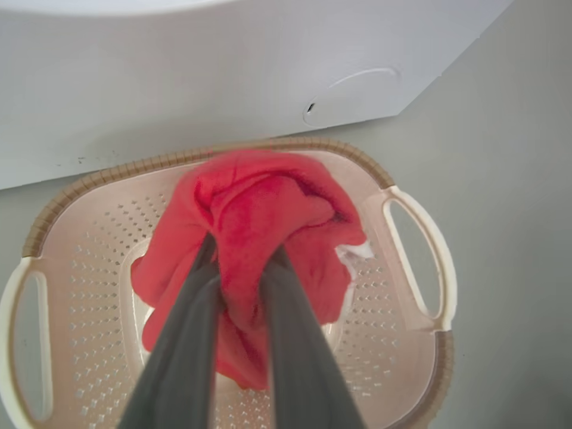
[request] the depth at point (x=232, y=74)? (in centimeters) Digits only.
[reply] 24.9
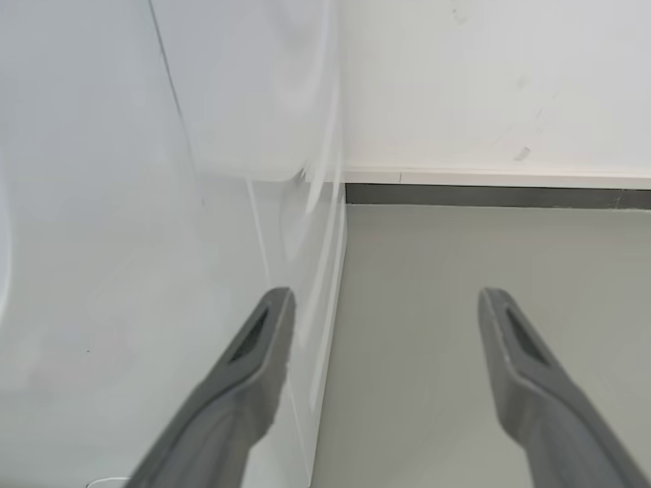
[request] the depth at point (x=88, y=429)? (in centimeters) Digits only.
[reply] 31.5
